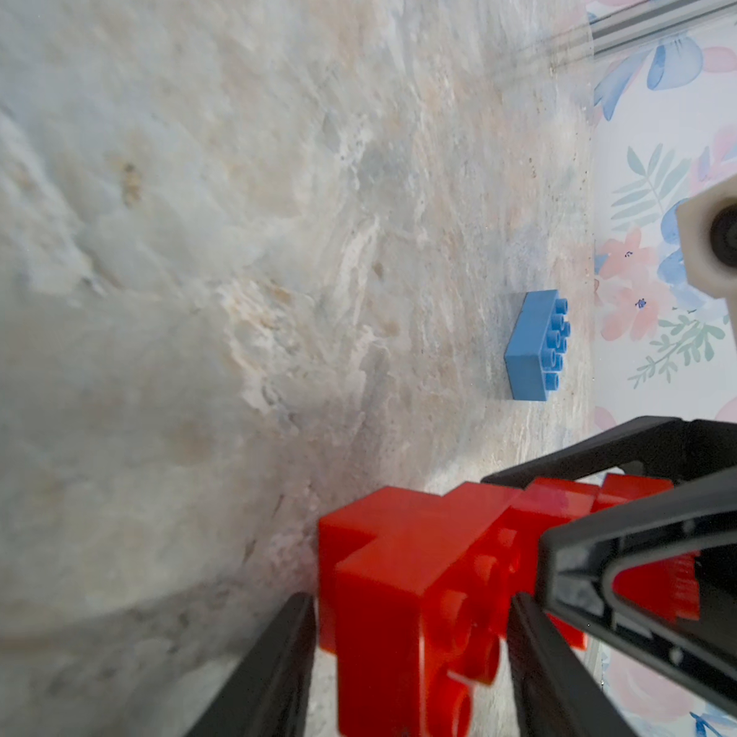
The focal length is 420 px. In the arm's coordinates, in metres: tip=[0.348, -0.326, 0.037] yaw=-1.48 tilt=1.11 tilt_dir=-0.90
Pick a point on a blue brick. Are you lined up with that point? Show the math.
Blue brick: at (534, 351)
Where the gripper would land, going straight down: (412, 607)
Error right in the image ≈ 0.139 m
Error up in the image ≈ 0.067 m
Image right, in the arm's axes = (cos(yaw), sin(yaw)) = (cos(-1.48), sin(-1.48)) = (0.091, -0.996)
Image up, in the arm's axes = (-sin(yaw), cos(yaw)) = (0.996, 0.091)
Move = error right × image right + error up × image up = 0.139 × (0.091, -0.996) + 0.067 × (0.996, 0.091) = (0.079, -0.132) m
New position = tip + move = (0.348, -0.326) + (0.079, -0.132) = (0.427, -0.458) m
Distance to move = √(0.079² + (-0.132)²) = 0.154 m
Lined up (within 0.02 m)? 0.154 ≥ 0.02, so no
